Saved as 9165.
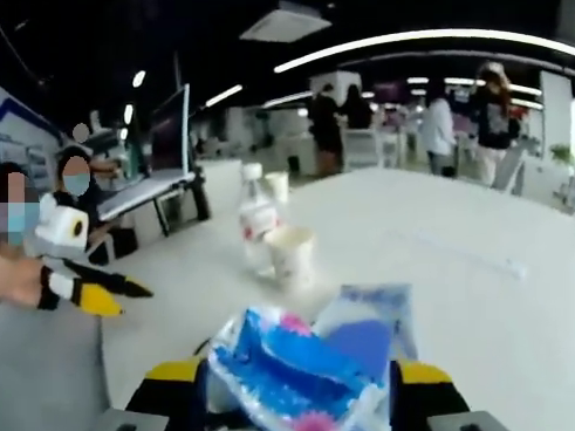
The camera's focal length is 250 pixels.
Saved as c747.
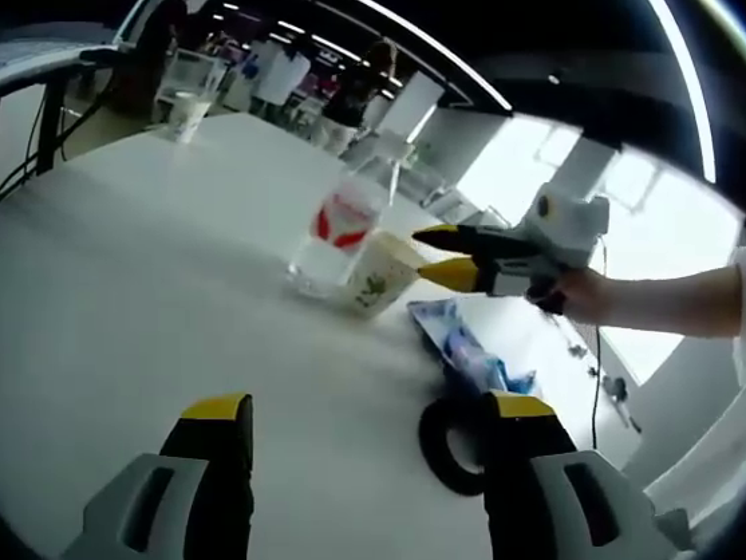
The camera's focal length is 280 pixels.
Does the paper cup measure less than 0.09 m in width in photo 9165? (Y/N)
Y
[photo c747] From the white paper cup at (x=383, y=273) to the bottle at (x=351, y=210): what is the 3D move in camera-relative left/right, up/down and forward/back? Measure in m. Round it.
Left 0.03 m, up 0.05 m, back 0.04 m
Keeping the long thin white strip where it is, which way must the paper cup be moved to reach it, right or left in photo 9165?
Right
